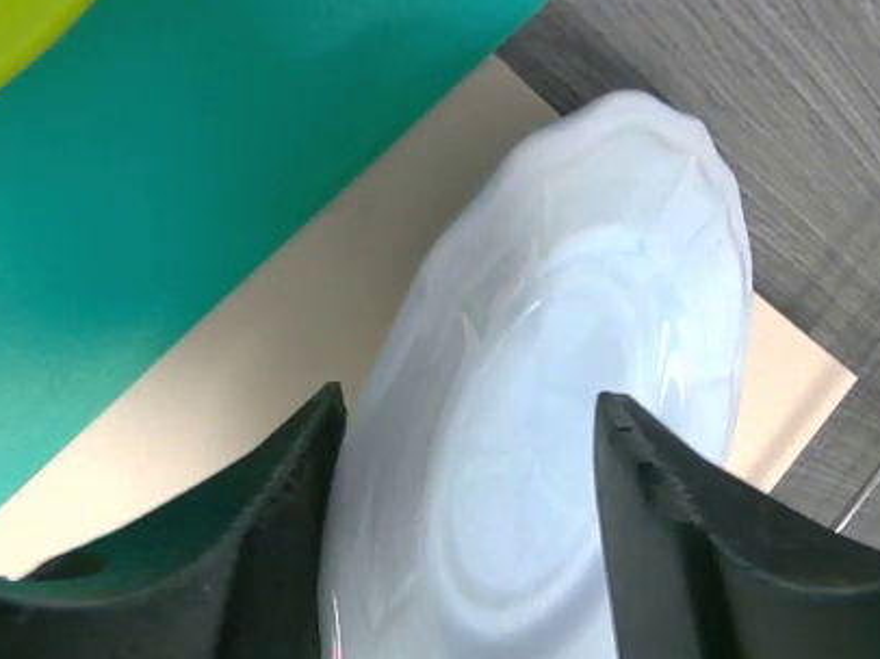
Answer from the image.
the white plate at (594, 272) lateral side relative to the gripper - right
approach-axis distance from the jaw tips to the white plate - 2.4 centimetres
